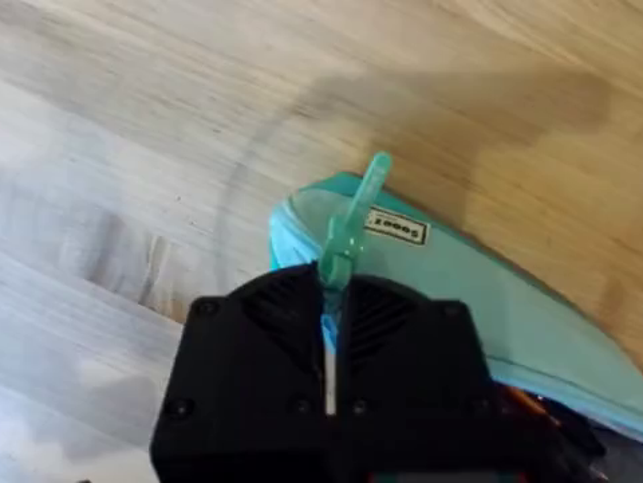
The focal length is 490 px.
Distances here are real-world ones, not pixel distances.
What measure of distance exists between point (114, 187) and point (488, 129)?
21.7cm

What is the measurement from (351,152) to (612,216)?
0.15 metres

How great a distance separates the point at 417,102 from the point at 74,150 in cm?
20.1

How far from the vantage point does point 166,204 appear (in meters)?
0.29

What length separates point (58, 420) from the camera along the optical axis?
0.32 metres

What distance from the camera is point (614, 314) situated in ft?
0.92

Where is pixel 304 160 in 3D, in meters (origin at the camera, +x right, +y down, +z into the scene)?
(-0.010, -0.046, 0.279)

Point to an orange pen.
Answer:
(532,401)

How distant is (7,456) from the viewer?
330 mm

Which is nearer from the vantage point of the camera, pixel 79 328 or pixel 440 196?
pixel 440 196

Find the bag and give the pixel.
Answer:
[496,315]

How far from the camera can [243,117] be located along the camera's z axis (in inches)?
10.93

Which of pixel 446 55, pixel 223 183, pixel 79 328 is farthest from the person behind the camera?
pixel 79 328

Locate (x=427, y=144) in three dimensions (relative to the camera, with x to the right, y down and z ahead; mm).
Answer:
(59, -54, 272)

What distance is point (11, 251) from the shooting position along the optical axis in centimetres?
30.4

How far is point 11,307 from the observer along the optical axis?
0.31 meters

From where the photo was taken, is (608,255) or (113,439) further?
(113,439)

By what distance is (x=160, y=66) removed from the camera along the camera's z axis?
0.28 m

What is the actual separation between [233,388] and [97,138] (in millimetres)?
227
